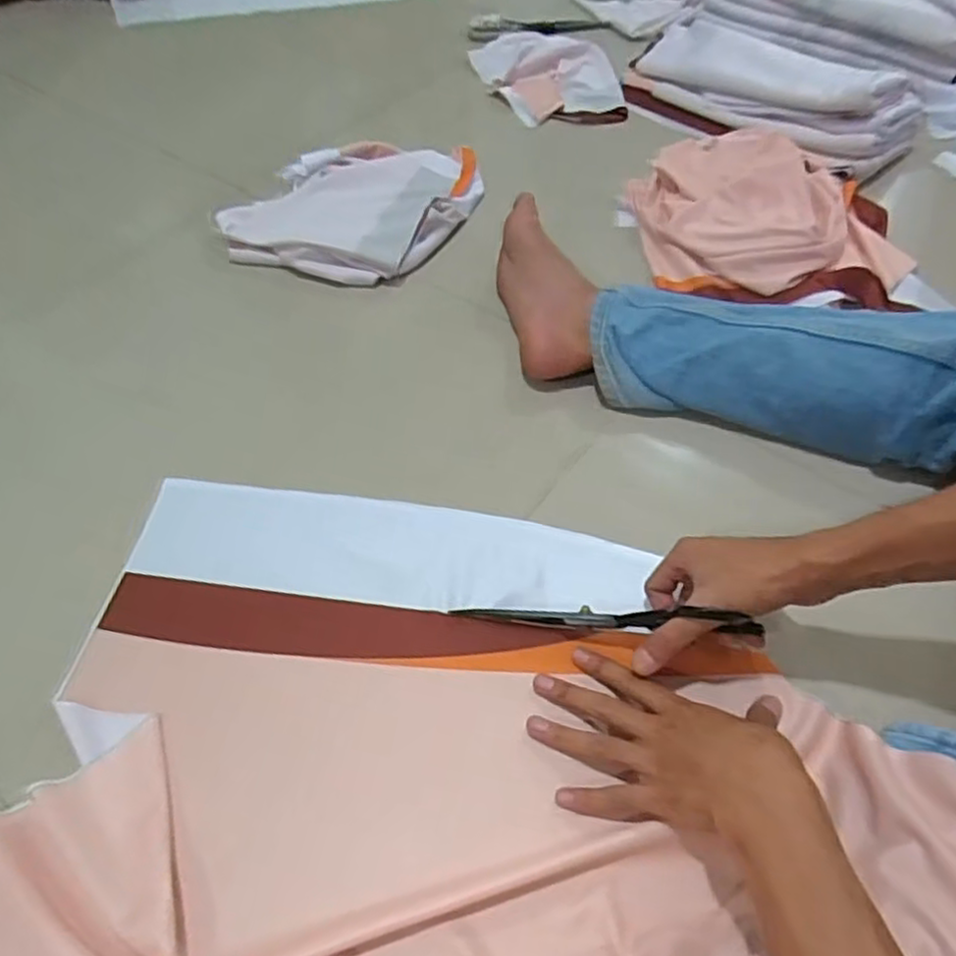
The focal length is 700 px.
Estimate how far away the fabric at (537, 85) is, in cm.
109.2
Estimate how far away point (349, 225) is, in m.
0.85
